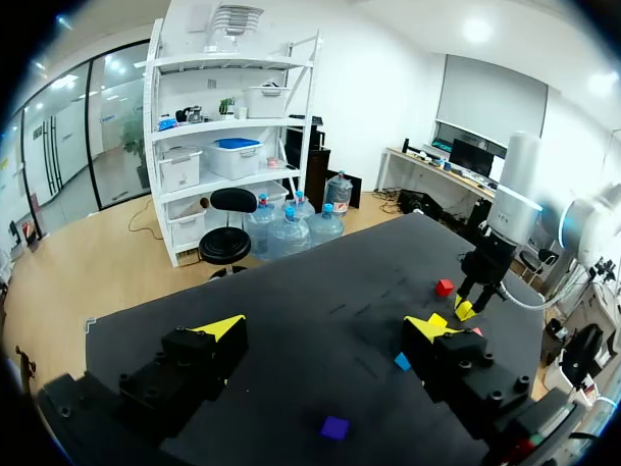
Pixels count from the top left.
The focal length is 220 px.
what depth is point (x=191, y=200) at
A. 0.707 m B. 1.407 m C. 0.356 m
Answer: B
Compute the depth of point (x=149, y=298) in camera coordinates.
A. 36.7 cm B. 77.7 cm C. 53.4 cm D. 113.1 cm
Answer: D
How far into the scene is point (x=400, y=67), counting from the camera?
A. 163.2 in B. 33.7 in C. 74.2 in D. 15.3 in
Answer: C
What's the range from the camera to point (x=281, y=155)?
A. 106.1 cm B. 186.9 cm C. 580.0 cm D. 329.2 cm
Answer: B
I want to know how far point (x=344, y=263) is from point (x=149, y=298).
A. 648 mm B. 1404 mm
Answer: B
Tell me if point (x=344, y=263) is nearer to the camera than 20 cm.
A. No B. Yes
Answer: A
